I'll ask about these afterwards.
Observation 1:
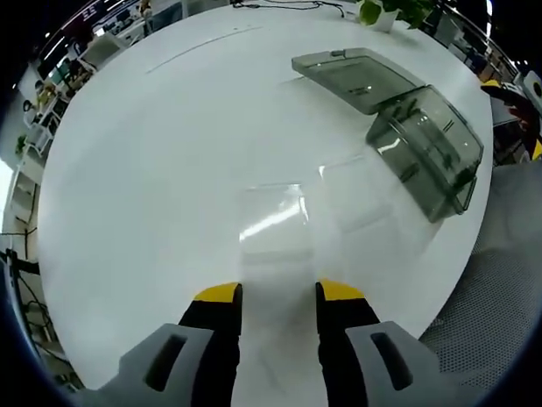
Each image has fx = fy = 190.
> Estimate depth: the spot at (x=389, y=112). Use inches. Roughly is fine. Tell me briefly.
Its depth is about 6 inches.
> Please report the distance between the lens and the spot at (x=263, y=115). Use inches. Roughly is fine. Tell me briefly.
Somewhere near 7 inches.
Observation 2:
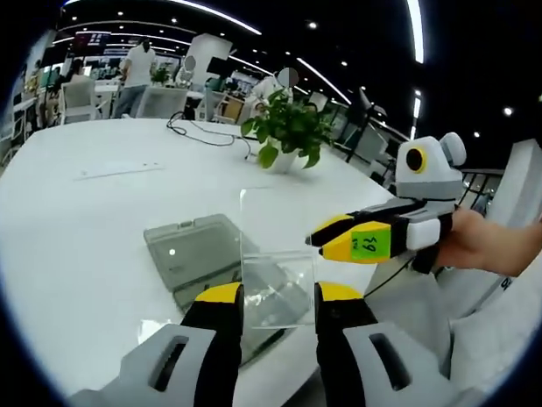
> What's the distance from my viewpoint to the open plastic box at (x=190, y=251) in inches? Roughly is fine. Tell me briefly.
Roughly 10 inches from the viewpoint.
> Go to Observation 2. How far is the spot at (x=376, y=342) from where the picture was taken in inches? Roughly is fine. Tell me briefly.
Estimated at 2 inches.
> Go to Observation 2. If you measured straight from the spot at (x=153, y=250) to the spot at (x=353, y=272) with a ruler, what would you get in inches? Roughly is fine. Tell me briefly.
Roughly 16 inches in a straight line.
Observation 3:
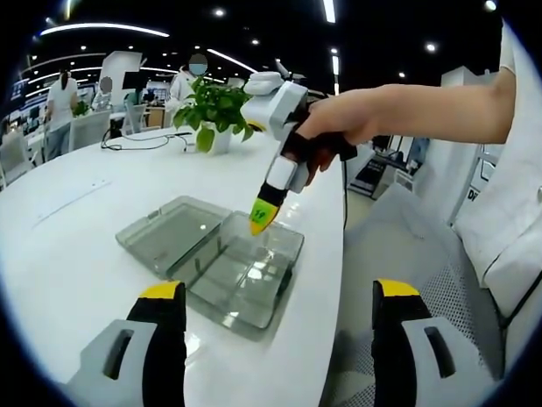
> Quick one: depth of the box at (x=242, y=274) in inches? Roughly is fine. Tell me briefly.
Looks like 9 inches.
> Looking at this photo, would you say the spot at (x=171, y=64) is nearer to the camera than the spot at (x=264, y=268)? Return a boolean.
False
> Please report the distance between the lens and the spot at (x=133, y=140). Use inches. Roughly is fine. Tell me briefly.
Its depth is about 28 inches.
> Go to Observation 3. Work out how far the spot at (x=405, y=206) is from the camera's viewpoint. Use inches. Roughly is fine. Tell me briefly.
Approximately 10 inches.
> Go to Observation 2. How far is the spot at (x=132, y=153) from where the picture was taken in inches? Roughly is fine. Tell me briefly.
18 inches from the camera.
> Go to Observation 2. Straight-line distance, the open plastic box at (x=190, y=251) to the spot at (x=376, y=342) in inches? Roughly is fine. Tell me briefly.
About 11 inches, straight-line.
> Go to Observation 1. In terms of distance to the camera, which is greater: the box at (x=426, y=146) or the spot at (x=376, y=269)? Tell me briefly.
Probably the box at (x=426, y=146).
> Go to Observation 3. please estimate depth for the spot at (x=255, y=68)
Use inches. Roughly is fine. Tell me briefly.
The spot at (x=255, y=68) sits about 168 inches away.
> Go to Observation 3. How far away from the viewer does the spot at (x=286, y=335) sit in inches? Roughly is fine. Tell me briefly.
The camera is 7 inches from the spot at (x=286, y=335).
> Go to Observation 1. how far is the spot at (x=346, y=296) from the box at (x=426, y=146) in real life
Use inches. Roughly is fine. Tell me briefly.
Around 8 inches, point to point.
